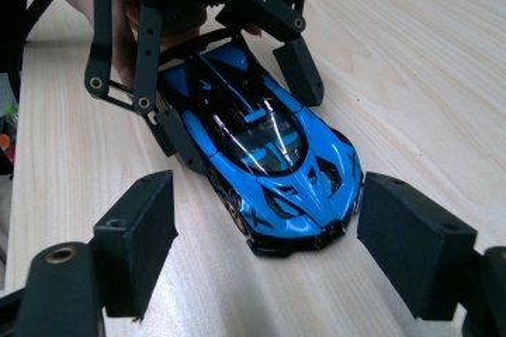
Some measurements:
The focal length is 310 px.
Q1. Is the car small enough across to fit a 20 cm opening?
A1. Yep.

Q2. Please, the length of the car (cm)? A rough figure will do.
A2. 12 cm.

